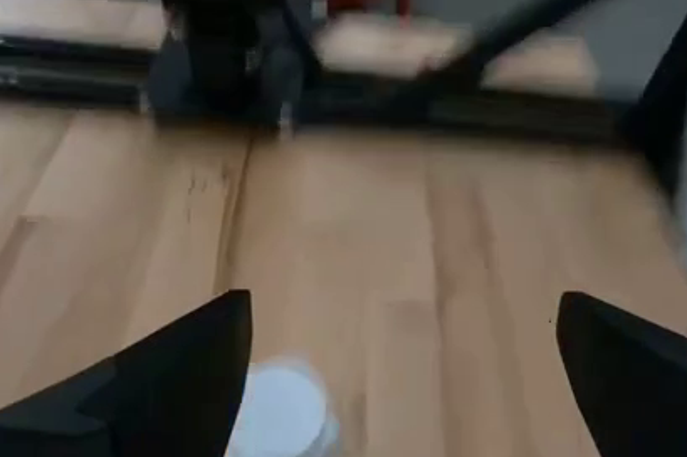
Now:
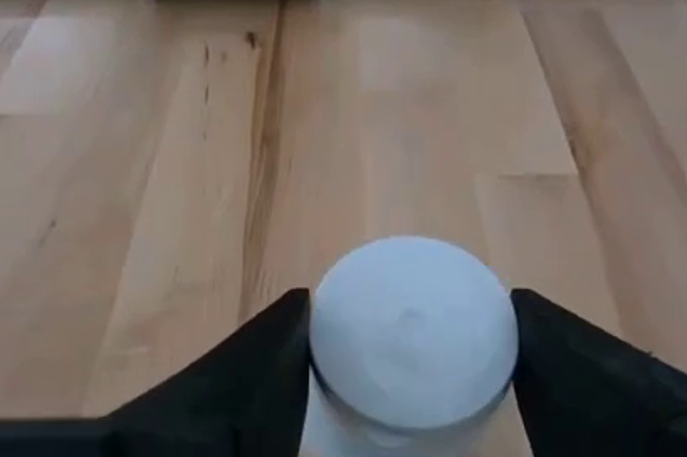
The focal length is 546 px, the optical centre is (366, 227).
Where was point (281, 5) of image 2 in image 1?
[248, 150]
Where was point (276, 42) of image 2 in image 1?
[242, 179]
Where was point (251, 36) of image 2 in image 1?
[224, 172]
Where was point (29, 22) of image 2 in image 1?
[58, 142]
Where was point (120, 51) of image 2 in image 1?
[127, 175]
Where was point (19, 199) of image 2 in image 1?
[49, 288]
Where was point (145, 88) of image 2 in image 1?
[144, 208]
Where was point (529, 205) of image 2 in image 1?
[400, 323]
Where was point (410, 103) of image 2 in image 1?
[333, 238]
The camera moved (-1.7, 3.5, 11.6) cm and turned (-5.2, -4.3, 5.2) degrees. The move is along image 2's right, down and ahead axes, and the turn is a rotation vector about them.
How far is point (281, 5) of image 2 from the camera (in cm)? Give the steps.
Match in image 1: (248, 150)
Lens distortion: small
With the camera's turn undone = (248, 150) rotated by (5.2, 4.3, -5.2) degrees = (280, 109)
Disparity in y = 109 - 5 = 104 px
Pixels from centre = 109 - 227 = -118 px
Depth = (focal length * move down - pixels from centre * move ahead) / disparity = (546 * 3.5 - (-118) * 11.6) / 104 = (1911 - (-1368.8)) / 104 = 3279.8 / 104 = 31.5 cm
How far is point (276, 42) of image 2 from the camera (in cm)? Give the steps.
Match in image 1: (242, 179)
Lens distortion: small
With the camera's turn undone = (242, 179) rotated by (5.2, 4.3, -5.2) degrees = (277, 139)
Disparity in y = 139 - 42 = 97 px
Pixels from centre = 139 - 227 = -88 px
Depth = (focal length * move down - pixels from centre * move ahead) / disparity = (546 * 3.5 - (-88) * 11.6) / 97 = (1911 - (-1020.8)) / 97 = 2931.8 / 97 = 30.2 cm
